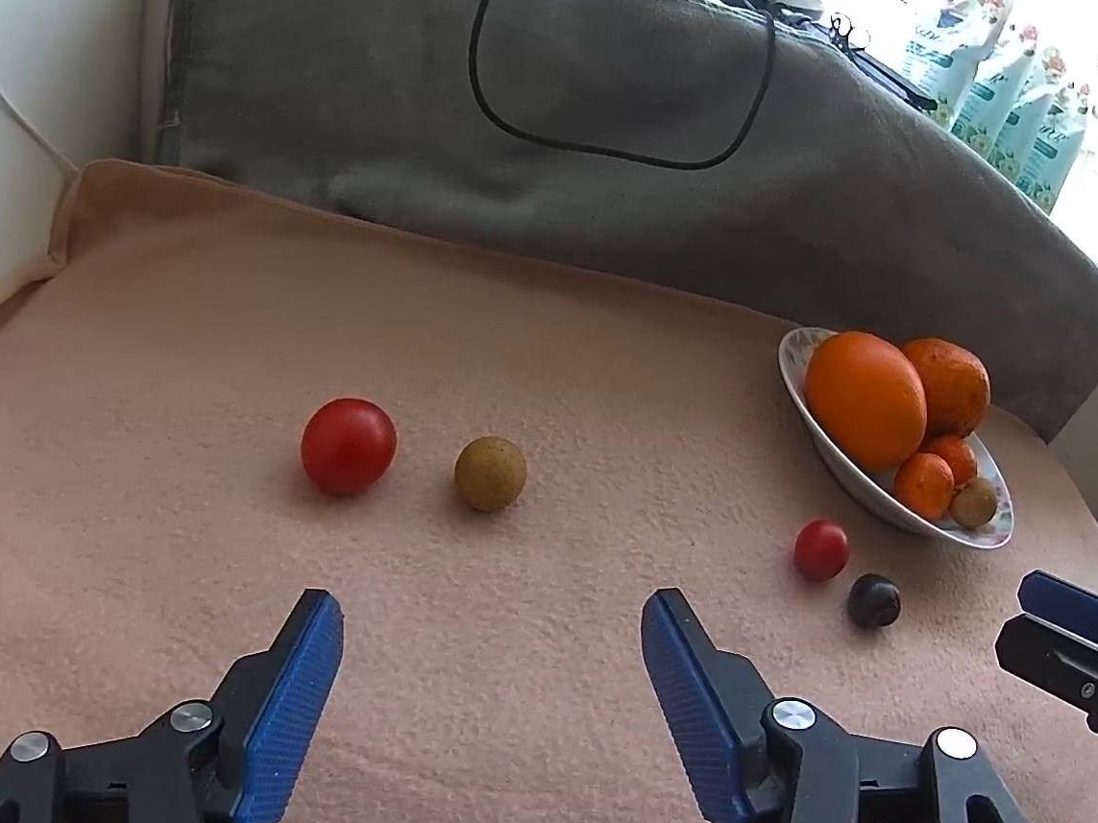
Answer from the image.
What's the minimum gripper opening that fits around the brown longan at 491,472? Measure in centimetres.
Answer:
2.5 centimetres.
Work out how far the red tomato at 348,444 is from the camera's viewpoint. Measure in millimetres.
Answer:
187 millimetres.
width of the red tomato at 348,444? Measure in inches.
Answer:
1.4 inches.
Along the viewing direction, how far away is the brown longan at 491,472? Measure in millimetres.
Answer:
197 millimetres.
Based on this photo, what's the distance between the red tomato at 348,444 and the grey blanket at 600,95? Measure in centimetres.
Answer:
22.3 centimetres.
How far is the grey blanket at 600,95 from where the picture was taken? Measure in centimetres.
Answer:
26.6 centimetres.
